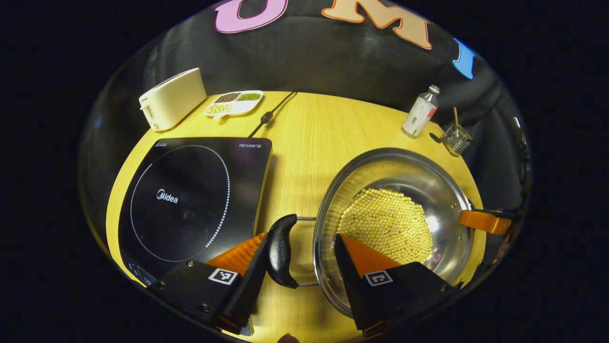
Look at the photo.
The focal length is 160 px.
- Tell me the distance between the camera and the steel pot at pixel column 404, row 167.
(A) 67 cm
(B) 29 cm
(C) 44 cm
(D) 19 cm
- D
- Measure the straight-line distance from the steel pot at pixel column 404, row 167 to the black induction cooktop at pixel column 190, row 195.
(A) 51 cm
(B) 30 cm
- B
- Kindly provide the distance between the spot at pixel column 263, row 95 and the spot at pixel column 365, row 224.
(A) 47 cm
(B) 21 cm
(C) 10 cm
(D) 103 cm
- A
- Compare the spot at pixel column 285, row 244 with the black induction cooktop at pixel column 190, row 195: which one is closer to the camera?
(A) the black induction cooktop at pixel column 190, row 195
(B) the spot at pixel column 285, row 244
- B
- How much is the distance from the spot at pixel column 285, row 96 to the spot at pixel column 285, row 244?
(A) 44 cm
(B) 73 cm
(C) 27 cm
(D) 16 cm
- A
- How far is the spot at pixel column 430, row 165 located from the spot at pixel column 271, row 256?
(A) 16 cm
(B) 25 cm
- B
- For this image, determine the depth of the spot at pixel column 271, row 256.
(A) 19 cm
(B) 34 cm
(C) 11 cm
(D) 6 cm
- C
